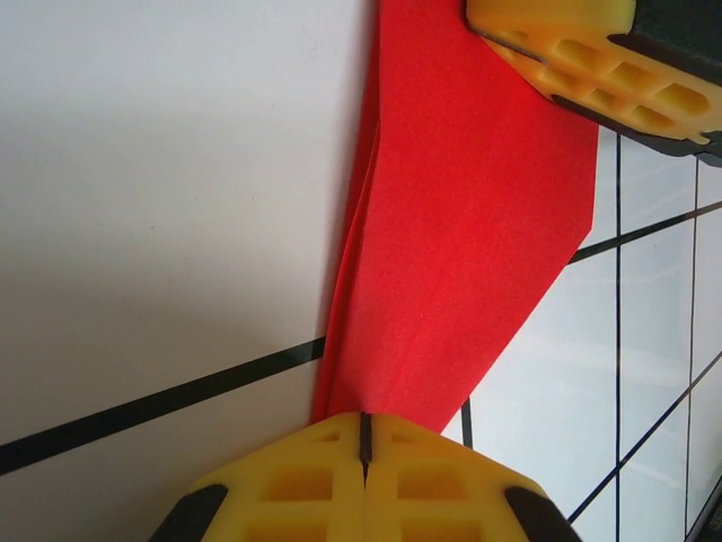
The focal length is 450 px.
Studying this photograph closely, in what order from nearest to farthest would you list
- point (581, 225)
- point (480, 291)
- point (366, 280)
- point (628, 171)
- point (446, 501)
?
point (446, 501) < point (366, 280) < point (480, 291) < point (581, 225) < point (628, 171)

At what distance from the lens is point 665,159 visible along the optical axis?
0.20m

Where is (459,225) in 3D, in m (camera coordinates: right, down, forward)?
(0.025, -0.012, 0.111)

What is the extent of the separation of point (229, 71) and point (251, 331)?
0.04 m

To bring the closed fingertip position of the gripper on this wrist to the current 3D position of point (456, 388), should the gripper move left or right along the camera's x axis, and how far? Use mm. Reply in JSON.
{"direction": "right", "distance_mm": 23}

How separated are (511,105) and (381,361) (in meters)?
0.08

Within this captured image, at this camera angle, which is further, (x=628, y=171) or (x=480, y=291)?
(x=628, y=171)

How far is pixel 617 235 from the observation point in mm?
175

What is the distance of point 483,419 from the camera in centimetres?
12.6

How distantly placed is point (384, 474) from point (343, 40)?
7.9cm

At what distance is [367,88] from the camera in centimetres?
9.1

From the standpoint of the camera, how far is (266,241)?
0.263 feet

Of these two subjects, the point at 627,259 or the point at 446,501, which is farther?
the point at 627,259

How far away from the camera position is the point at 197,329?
7.3 centimetres

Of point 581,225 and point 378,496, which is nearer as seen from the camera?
point 378,496

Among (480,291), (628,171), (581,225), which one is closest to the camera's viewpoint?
(480,291)

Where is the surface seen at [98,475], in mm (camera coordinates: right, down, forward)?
(-39, 30, 66)

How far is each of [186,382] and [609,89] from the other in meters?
0.11

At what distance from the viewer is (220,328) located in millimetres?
76

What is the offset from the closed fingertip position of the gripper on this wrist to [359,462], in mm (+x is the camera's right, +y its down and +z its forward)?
(-1, -4, -23)

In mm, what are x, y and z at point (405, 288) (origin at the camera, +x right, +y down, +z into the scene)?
(10, 3, 100)

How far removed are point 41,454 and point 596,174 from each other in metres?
0.17

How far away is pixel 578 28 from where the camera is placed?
0.09 m

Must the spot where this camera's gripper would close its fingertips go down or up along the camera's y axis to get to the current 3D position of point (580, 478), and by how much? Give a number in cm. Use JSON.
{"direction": "down", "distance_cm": 4.4}

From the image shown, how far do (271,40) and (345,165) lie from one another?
0.085 ft

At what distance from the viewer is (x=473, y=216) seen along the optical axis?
4.53 inches

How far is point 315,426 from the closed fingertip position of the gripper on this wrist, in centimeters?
1.5
